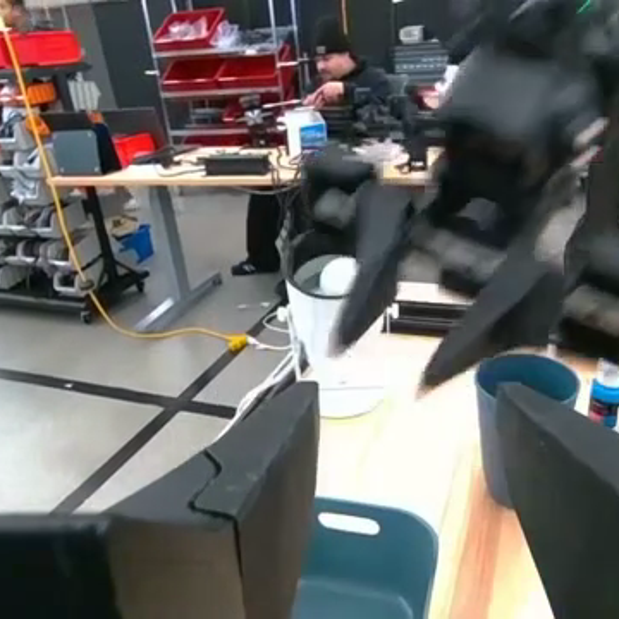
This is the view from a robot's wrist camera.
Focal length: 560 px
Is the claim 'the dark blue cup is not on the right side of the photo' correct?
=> No.
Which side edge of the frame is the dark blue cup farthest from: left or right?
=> Left.
